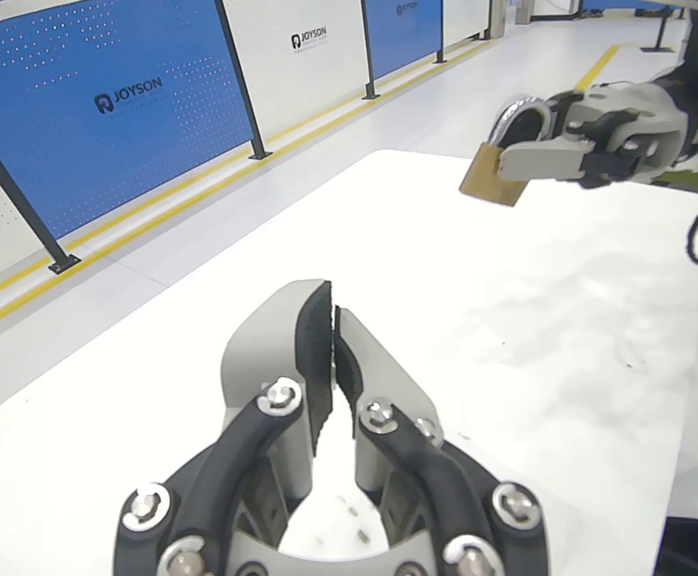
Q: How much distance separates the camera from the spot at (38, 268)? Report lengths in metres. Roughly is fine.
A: About 1.8 m
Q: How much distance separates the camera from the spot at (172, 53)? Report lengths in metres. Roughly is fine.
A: About 2.1 m
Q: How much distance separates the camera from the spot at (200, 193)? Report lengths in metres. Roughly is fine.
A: About 2.3 m
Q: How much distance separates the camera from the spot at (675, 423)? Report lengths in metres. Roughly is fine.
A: About 0.3 m
